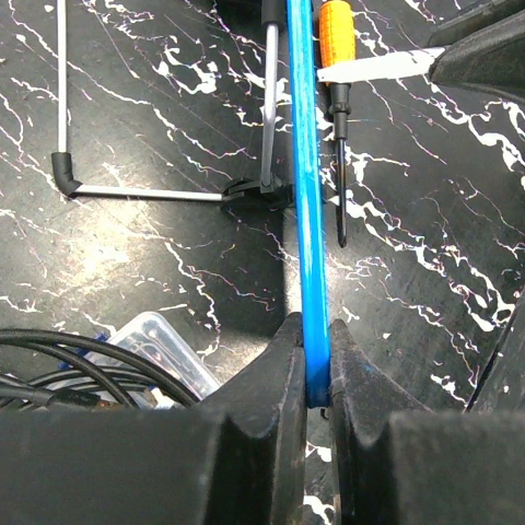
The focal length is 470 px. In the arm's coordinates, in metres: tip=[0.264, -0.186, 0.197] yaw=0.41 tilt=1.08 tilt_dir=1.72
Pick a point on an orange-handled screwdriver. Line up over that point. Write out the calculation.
Orange-handled screwdriver: at (338, 37)
Spot straight below the gripper: (204, 328)
Error right in the picture: about 0.085 m
Error up in the picture: about 0.215 m
Picture right, in the arm's axes = (cos(yaw), sin(yaw)) = (cos(0.41), sin(0.41)) = (0.917, 0.399)
Picture up, in the arm's axes = (-sin(yaw), cos(yaw)) = (-0.399, 0.917)
Move = error right * picture right + error up * picture up = 0.085 * (0.917, 0.399) + 0.215 * (-0.399, 0.917) = (-0.008, 0.231) m
Target = tip + move = (0.264, -0.186) + (-0.008, 0.231) = (0.256, 0.045) m
Distance to move = sqrt((-0.008)^2 + 0.231^2) = 0.231 m
Lined up to begin with (within 0.02 m)? 0.231 >= 0.02, so no
